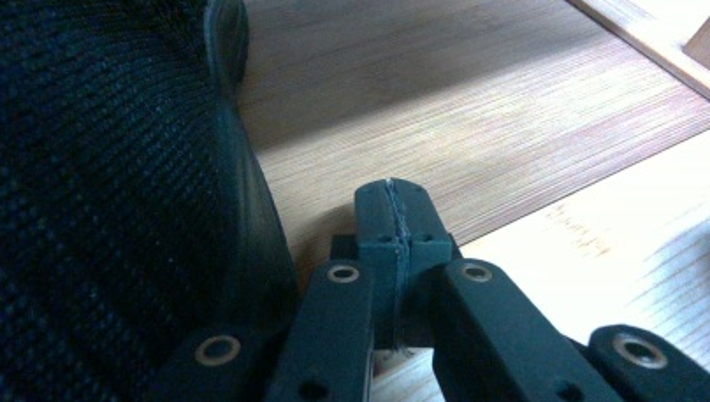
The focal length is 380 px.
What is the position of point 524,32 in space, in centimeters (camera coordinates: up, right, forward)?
(7.5, 7.5, 16.9)

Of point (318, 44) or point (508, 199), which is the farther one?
point (318, 44)

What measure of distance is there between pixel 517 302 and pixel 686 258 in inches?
3.48

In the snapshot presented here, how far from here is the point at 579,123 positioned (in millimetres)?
139

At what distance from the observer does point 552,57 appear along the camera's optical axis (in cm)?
15.9

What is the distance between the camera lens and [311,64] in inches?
6.20

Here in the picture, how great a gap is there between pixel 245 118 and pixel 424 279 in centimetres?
9.6

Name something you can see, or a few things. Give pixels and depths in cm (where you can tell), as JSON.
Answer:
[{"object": "dark knit shoe", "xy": [92, 186]}, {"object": "bottom shelf", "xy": [471, 106], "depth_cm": 14.4}]

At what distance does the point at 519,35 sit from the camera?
0.17m

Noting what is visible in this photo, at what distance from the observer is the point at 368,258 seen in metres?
0.07

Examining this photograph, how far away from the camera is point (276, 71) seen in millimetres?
155

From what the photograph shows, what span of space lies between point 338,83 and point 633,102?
113 mm

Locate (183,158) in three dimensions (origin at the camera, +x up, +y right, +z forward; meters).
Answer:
(0.008, -0.032, 0.071)

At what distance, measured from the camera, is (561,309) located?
0.344 ft

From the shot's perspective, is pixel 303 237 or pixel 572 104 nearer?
pixel 303 237

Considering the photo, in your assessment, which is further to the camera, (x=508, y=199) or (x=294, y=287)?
(x=508, y=199)

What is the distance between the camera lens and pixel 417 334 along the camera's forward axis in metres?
0.08

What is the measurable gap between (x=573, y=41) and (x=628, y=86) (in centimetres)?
3.1
